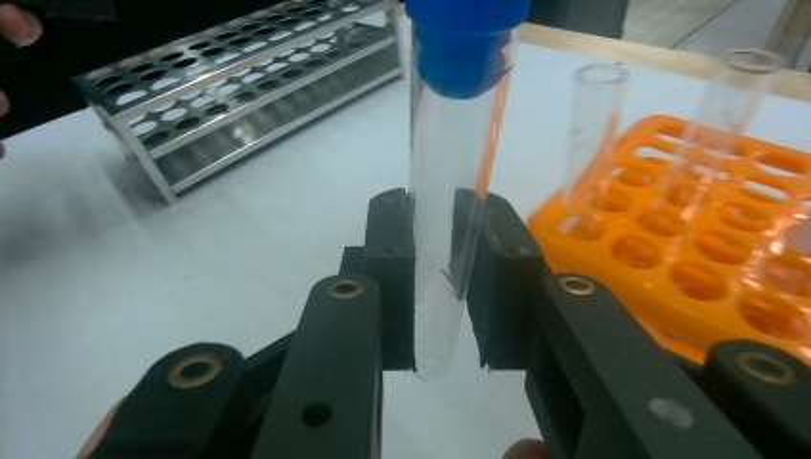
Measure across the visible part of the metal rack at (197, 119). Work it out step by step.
Actual size ≈ 23.4 cm
Edge pixels: (121, 141), (394, 41)
Size in pixels = √((394 - 121)² + (141 - 41)²) = 291 px
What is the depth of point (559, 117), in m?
0.325
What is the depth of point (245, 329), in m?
0.216
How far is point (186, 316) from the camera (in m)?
0.227
